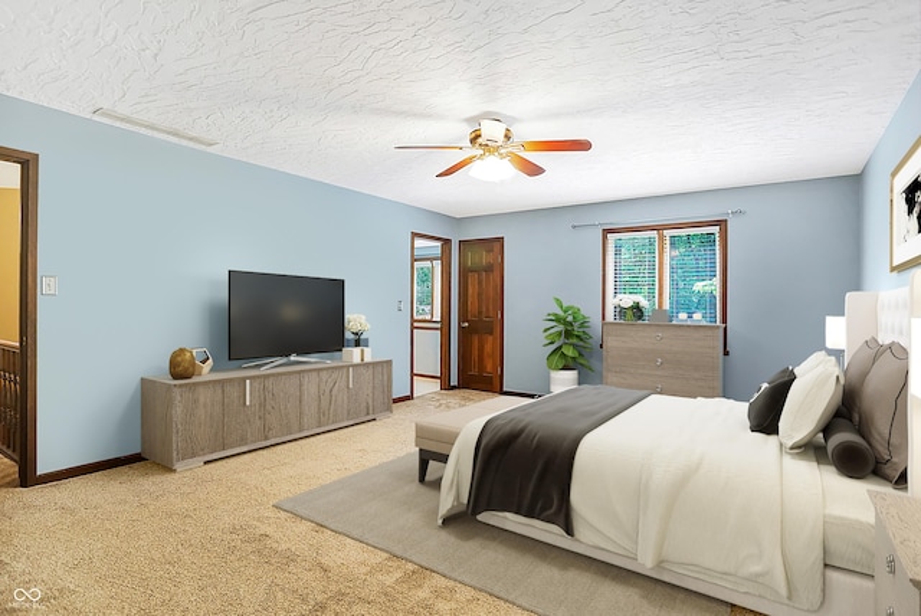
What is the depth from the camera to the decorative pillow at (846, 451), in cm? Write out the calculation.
Edge pixels: (827, 424), (867, 476)
Actual span parallel to the image plane: about 25.3 cm
Span in pixels = sqrt((867 - 827)^2 + (476 - 424)^2) = 66 px
Focal length: about 500 px
Depth = focal length * actual span / span in pixels = 500 * 25.3 / 66 = 191.7 cm
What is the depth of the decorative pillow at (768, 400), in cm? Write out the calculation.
Edge pixels: (787, 366), (765, 434)
Actual span parallel to the image plane: about 35.2 cm
Span in pixels = sqrt((787 - 765)^2 + (434 - 366)^2) = 71 px
Depth = focal length * actual span / span in pixels = 500 * 35.2 / 71 = 247.9 cm
